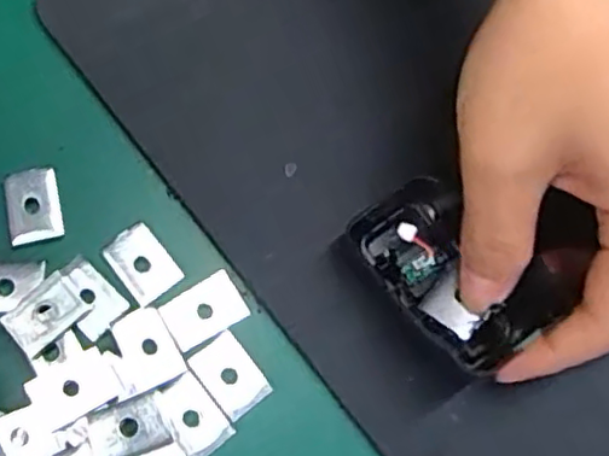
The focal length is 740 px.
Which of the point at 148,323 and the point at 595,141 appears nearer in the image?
the point at 595,141

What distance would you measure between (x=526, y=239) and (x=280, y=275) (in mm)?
86

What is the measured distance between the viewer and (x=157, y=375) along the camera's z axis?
0.262 metres

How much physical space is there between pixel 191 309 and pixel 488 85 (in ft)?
0.416

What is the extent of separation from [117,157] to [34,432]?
0.355 feet

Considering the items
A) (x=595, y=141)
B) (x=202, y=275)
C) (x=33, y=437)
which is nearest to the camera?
(x=595, y=141)

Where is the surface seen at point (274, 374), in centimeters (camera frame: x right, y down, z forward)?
(-1.1, 5.4, 27.3)

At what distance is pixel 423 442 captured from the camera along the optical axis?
269mm

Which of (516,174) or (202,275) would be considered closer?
(516,174)

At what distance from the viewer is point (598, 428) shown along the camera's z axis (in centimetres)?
27.9

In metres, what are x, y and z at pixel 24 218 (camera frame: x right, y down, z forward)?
(-0.106, -0.003, 0.270)

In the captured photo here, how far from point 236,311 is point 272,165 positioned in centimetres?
5.8

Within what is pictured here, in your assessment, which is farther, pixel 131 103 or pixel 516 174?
pixel 131 103

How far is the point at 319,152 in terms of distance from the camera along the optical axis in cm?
29.0

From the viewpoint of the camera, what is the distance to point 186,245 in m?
0.277

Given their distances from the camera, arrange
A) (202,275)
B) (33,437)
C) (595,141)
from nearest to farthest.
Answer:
(595,141) → (33,437) → (202,275)

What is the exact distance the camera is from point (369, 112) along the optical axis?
0.965 feet

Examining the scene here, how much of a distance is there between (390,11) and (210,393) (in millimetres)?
166

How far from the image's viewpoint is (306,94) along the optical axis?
0.966ft

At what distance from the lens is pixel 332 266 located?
281 mm

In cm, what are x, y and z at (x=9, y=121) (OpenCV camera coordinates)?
(-11.7, -4.3, 28.1)

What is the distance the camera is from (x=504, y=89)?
0.222 metres

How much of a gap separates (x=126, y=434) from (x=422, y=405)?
10.6 centimetres
